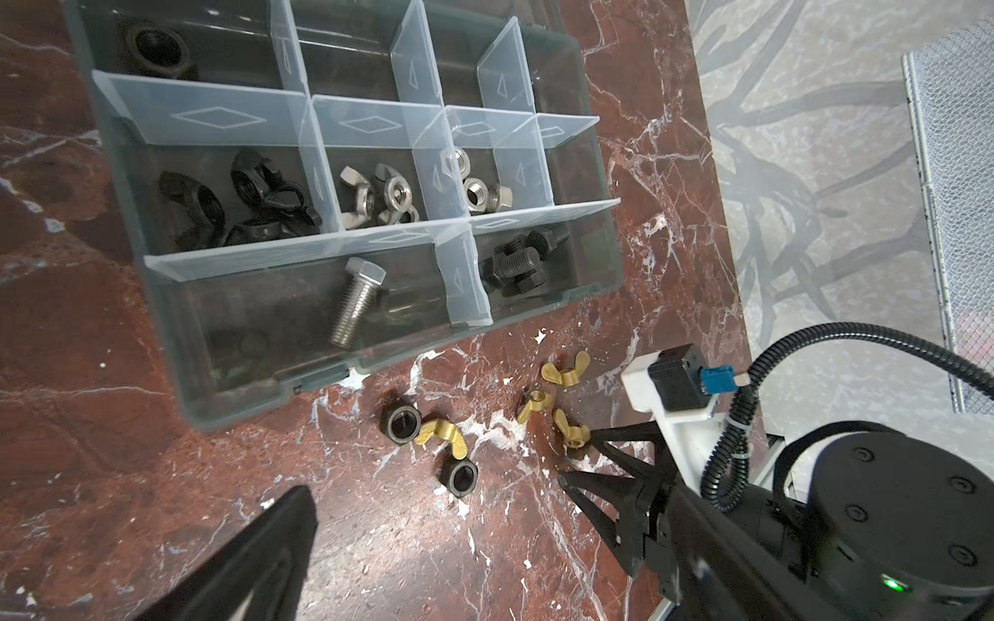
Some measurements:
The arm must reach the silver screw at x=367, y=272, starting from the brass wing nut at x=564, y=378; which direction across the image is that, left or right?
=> Left
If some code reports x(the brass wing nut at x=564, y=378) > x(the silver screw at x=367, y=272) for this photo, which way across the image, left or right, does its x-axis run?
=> Right
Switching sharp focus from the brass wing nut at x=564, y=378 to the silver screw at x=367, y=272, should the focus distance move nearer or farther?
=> Nearer
